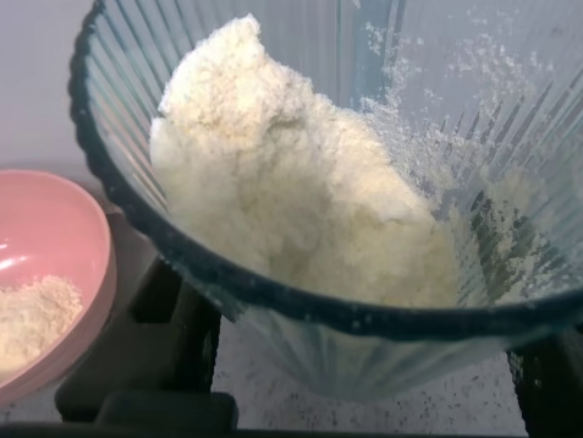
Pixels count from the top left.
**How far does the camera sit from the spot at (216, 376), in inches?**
10.4

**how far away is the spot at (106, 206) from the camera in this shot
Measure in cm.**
33.4

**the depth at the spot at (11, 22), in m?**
0.218

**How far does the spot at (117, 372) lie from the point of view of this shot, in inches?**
2.8

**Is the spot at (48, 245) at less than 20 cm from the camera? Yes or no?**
No

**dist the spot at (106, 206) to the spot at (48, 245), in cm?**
5.7

